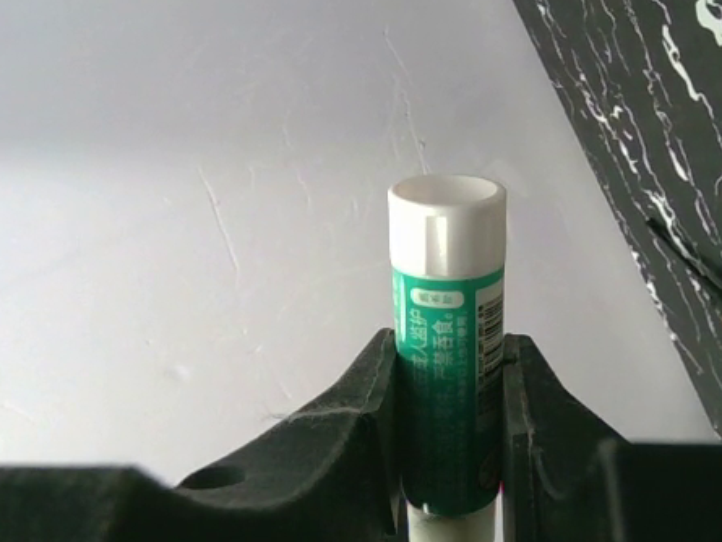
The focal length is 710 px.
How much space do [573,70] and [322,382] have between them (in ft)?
1.171

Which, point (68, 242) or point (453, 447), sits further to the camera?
point (68, 242)

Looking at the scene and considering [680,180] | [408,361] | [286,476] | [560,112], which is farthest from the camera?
[560,112]

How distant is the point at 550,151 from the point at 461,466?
58.5cm

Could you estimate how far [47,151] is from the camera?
667mm

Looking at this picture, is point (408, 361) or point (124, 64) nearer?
point (408, 361)

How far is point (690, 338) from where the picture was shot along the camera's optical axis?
22.94 inches

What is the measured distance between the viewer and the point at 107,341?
2.175 feet

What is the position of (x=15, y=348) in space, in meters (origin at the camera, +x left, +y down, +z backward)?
(0.289, 0.066, -0.662)

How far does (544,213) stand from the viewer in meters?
0.669

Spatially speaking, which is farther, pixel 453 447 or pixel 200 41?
pixel 200 41

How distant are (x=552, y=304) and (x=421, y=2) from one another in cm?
31.8

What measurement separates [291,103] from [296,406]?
0.279 meters

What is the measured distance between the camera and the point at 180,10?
2.208 feet

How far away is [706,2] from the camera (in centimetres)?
37.1

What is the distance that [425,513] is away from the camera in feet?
0.432

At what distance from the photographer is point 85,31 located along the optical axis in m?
0.671

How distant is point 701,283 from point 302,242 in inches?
13.89

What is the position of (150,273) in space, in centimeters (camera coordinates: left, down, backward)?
(18.1, 0.2, -66.5)

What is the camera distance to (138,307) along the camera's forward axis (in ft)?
2.177

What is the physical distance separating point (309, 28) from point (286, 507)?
0.661 meters

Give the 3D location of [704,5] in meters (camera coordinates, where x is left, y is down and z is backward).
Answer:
(-0.196, -0.153, -0.373)

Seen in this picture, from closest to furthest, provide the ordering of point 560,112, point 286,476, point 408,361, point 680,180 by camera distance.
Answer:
point 286,476 → point 408,361 → point 680,180 → point 560,112
